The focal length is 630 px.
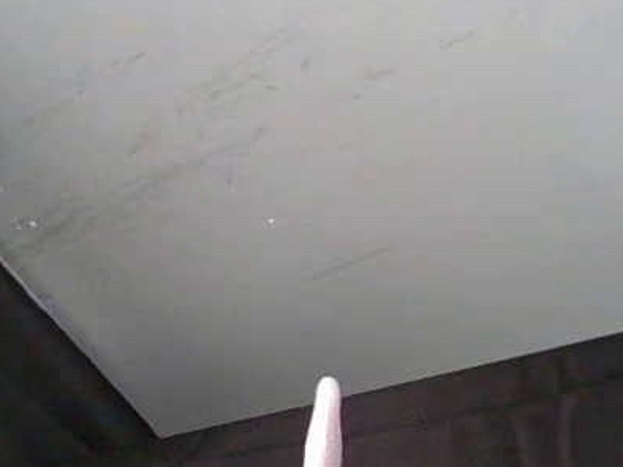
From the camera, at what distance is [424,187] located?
0.68 m

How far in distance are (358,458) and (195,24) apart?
0.46 metres

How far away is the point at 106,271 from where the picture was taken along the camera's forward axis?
0.85 m

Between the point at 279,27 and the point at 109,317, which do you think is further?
the point at 109,317

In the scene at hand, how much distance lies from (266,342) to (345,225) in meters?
0.23

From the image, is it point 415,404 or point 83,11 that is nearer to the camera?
point 415,404

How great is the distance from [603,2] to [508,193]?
0.626 feet

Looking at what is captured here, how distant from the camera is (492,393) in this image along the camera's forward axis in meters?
0.38

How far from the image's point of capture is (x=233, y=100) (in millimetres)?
679

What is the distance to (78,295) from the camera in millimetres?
889

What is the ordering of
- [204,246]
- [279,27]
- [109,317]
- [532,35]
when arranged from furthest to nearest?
[109,317], [204,246], [279,27], [532,35]

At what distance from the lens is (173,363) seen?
0.92m

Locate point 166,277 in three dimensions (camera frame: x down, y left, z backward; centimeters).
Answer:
(6.0, 19.7, -83.2)

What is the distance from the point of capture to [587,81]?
598 millimetres

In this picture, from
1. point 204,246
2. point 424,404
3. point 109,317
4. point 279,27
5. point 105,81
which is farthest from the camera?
point 109,317

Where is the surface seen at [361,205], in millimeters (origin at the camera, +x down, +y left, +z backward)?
(-31, -54, -711)

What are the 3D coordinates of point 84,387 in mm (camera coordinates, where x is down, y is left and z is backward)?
(235, 348, -913)

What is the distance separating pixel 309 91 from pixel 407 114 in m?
0.10

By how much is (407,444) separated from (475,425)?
43mm

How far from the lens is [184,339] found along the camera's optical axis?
887 millimetres

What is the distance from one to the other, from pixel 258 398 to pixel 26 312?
365mm

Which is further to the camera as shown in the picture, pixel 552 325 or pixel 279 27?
pixel 552 325

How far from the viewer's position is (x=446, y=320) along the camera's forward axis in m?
0.77
